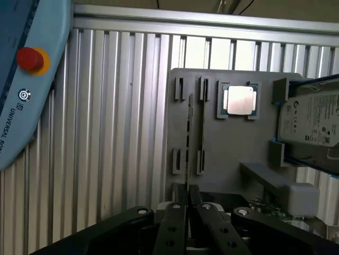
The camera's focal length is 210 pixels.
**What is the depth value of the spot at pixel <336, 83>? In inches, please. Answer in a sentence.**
Looking through the camera, the spot at pixel <336, 83> is about 8.6 inches away.

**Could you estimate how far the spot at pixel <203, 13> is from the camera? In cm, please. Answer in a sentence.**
The camera is separated from the spot at pixel <203, 13> by 32.2 centimetres.

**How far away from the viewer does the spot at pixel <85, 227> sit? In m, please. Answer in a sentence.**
The estimated depth of the spot at pixel <85, 227> from the camera is 0.342 metres.

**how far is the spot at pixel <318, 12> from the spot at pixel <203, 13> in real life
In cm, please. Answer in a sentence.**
Measured in 3D, the distance from the spot at pixel <203, 13> to the spot at pixel <318, 12> is 115.2 centimetres.

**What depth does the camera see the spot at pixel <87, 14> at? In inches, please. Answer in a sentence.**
The spot at pixel <87, 14> lies at roughly 12.6 inches from the camera.

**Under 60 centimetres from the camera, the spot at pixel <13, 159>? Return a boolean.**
true

